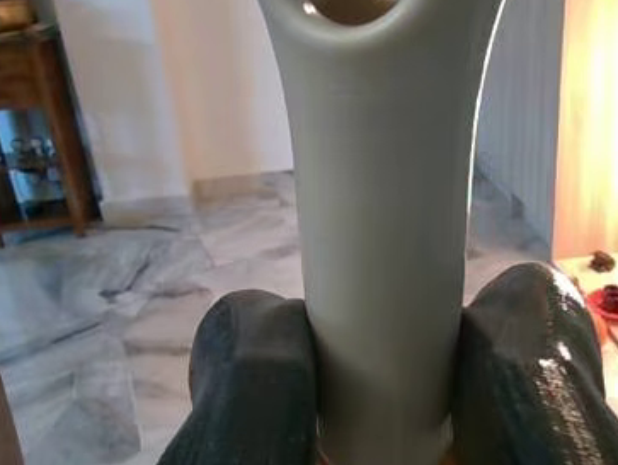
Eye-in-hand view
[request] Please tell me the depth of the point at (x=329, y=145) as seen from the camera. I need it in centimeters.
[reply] Close to 7.4 centimeters.
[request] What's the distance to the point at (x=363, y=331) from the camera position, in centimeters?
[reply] About 8.3 centimeters from the camera.
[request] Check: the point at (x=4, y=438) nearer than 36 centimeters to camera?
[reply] No
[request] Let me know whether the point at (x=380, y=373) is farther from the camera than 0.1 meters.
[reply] No
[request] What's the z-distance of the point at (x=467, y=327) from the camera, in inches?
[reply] Around 3.4 inches.
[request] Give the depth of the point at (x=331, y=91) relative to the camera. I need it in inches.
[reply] 2.8 inches, roughly.
